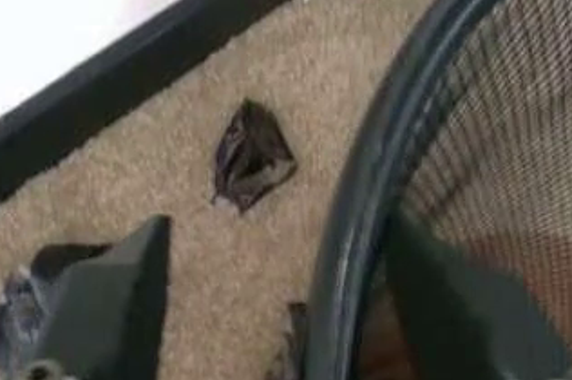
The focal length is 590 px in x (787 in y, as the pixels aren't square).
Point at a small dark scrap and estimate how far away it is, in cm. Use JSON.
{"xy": [256, 161], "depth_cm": 39.1}
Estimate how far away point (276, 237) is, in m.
0.38
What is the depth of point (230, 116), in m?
0.40
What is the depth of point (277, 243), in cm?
38.1
